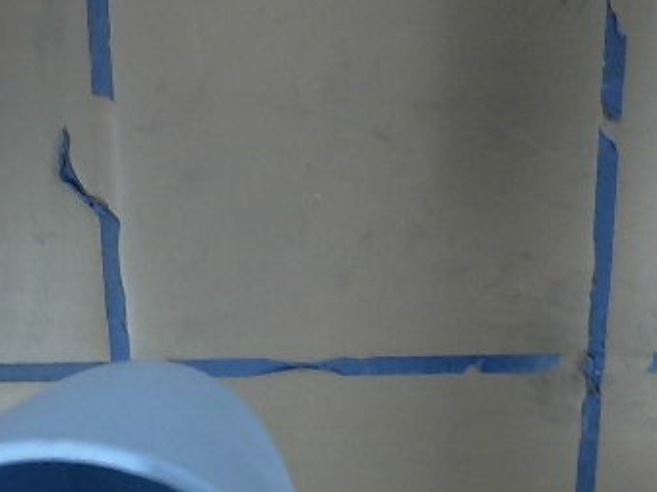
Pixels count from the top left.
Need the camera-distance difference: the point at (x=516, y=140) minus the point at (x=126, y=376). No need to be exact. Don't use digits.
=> Twenty-four centimetres.
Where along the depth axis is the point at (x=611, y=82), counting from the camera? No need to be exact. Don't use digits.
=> Forty-three centimetres.
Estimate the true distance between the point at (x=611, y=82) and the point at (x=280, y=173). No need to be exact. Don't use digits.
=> Sixteen centimetres.
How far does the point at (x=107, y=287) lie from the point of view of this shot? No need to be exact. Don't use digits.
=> Forty-three centimetres.
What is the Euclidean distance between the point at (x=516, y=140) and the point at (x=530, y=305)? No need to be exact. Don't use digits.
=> Eight centimetres.
